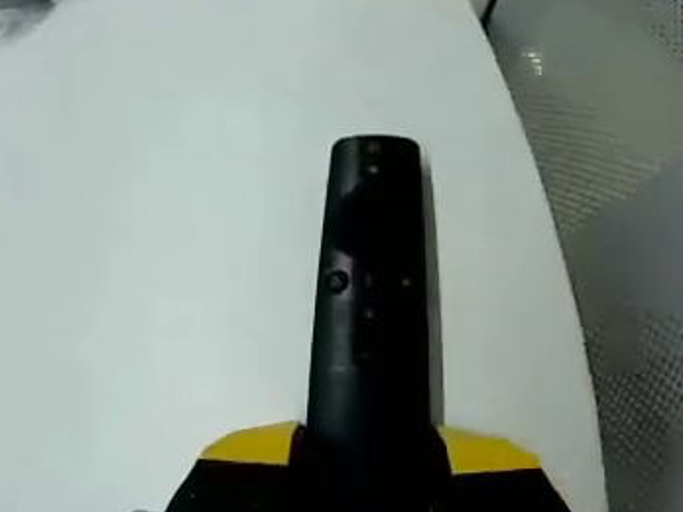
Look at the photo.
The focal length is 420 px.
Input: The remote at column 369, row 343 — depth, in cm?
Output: 11.6
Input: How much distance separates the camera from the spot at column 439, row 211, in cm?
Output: 16.3
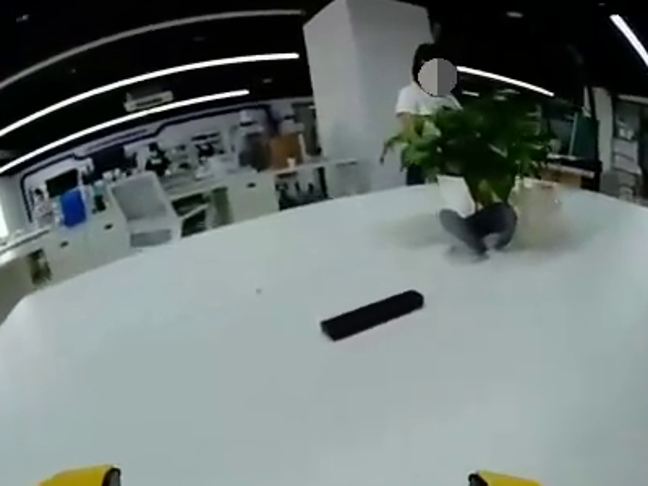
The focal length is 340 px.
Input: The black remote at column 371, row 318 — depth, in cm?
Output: 43.7
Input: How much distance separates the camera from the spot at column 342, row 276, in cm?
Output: 58.7
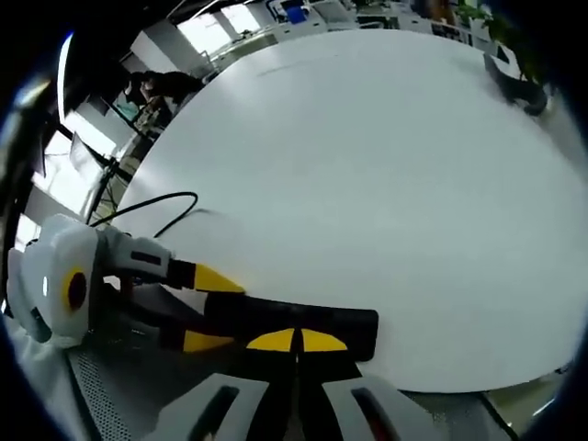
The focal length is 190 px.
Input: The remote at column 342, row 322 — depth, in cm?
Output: 11.9
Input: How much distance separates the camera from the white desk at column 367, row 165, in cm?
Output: 17.3
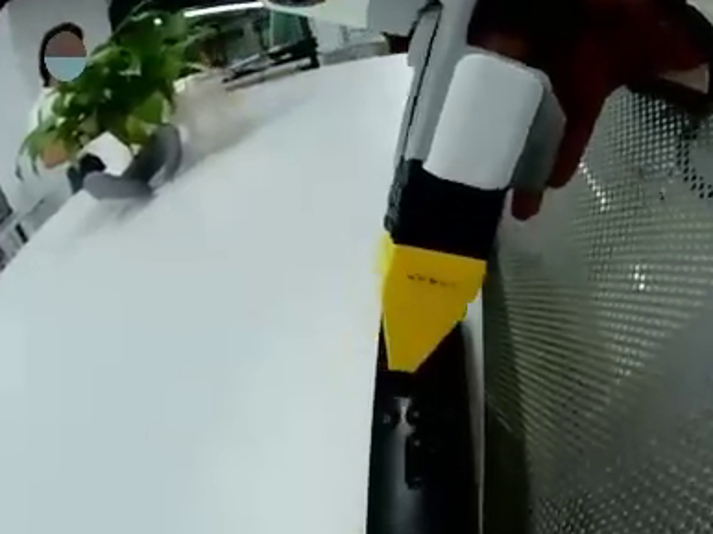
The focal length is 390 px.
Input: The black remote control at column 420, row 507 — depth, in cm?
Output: 9.9
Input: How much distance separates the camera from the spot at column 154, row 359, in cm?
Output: 22.1
